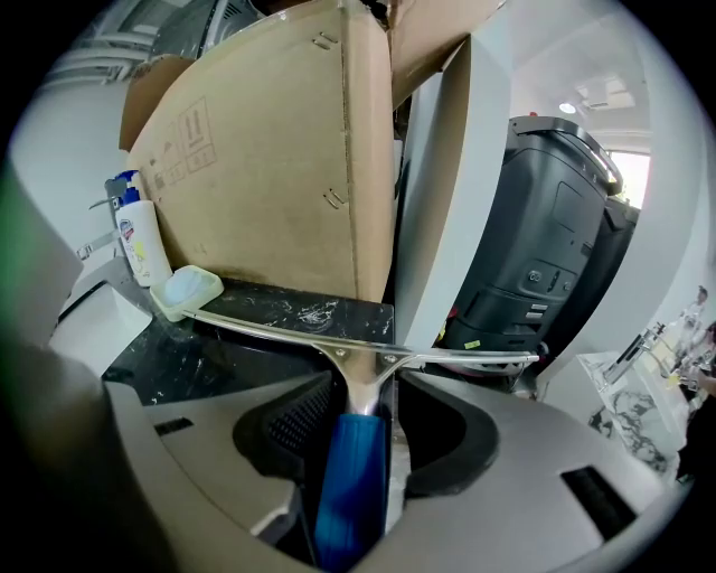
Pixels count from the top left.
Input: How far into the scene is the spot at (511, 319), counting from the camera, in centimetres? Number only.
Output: 53.4
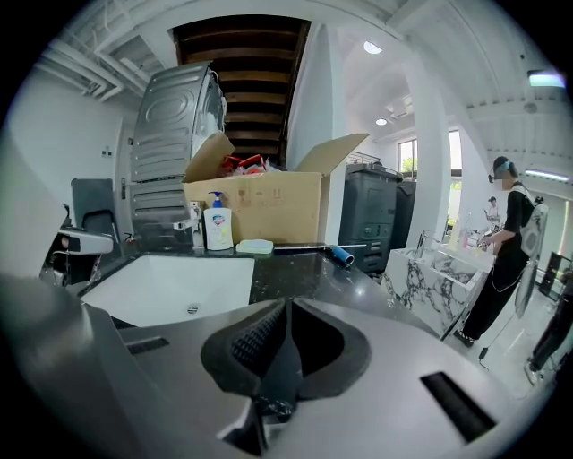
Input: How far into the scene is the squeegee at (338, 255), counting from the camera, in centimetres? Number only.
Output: 42.5
